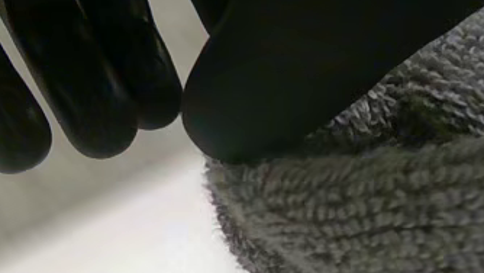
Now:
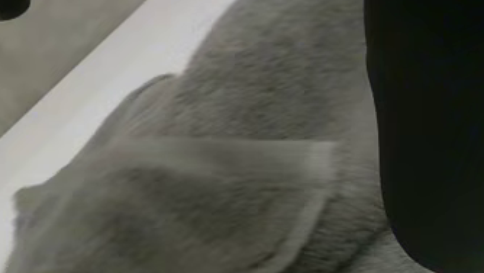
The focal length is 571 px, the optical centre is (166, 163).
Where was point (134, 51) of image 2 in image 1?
[158, 219]
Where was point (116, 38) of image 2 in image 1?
[149, 194]
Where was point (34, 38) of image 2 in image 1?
[72, 173]
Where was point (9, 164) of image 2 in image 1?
out of view
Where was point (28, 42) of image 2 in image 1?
[65, 176]
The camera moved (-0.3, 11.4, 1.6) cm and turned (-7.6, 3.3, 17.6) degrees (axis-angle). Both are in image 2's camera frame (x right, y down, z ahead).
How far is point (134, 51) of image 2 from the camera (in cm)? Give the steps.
Same point in image 1: (158, 219)
Lens distortion: small
Without the rotation = (158, 219) rotated by (7.6, -3.3, -17.6) degrees = (131, 149)
Shift in y = 149 - 51 = 98 px
Pixels from centre = 149 - 163 = -14 px
Depth = (focal length · move down - pixels from centre · move ahead) / shift = (571 · 11.4 - (-14) · 1.6) / 98 = (6509.4 - (-22.4)) / 98 = 6531.8 / 98 = 66.7 cm
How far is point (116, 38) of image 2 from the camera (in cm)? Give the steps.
Same point in image 1: (149, 194)
Lens distortion: small
Without the rotation = (149, 194) rotated by (7.6, -3.3, -17.6) degrees = (115, 128)
Shift in y = 128 - 38 = 90 px
Pixels from centre = 128 - 163 = -35 px
Depth = (focal length · move down - pixels from centre · move ahead) / shift = (571 · 11.4 - (-35) · 1.6) / 90 = (6509.4 - (-56)) / 90 = 6565.4 / 90 = 72.9 cm
